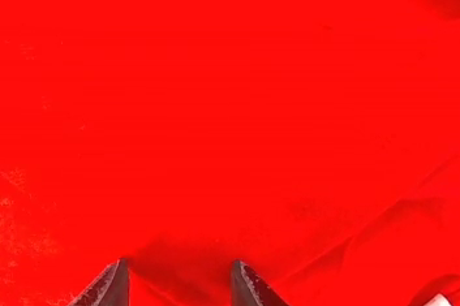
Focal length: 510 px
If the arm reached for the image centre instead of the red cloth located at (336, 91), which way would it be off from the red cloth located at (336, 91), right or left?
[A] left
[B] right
A
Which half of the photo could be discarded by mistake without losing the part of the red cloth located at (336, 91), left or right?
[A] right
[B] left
B
